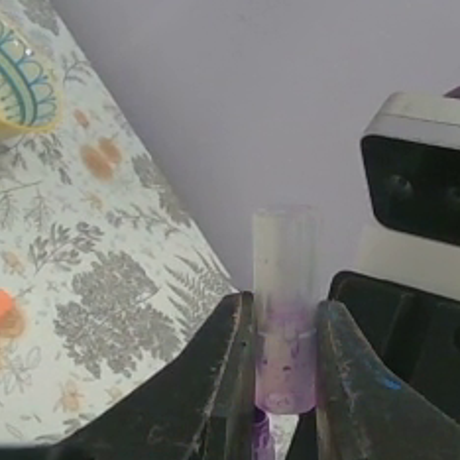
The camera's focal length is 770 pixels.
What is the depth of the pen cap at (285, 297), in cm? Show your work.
Actual size ≈ 3.9 cm
Edges: (283, 209), (289, 413)
Size in pixels = √((289 − 283)² + (413 − 209)²) = 204 px
Distance = focal length × actual size ÷ size in pixels = 770 × 3.9 ÷ 204 = 14.7 cm
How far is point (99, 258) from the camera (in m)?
0.61
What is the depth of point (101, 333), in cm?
55.4
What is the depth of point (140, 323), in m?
0.61
